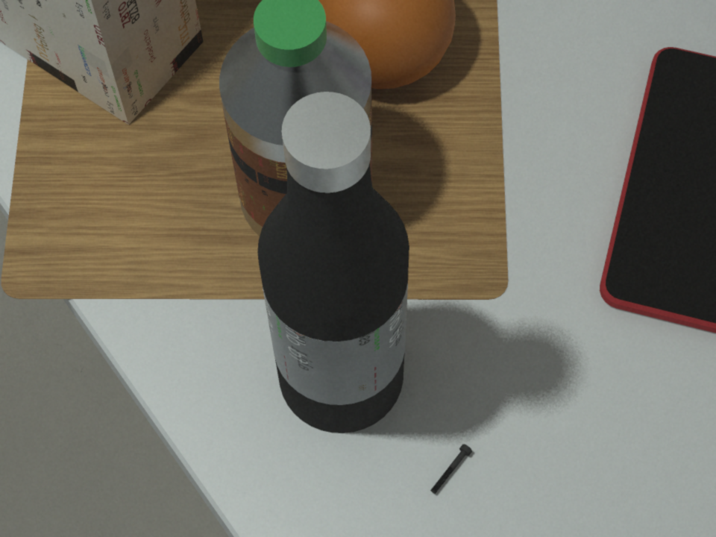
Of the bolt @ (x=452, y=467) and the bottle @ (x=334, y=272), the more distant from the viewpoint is the bolt.
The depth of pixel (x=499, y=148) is 0.756m.
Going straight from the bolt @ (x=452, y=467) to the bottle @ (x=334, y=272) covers 0.168m.
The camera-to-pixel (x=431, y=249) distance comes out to 0.733m.
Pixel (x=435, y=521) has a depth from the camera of 0.675m.
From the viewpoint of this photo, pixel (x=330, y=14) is 0.725m away.
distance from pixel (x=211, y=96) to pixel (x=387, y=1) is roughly 0.114m
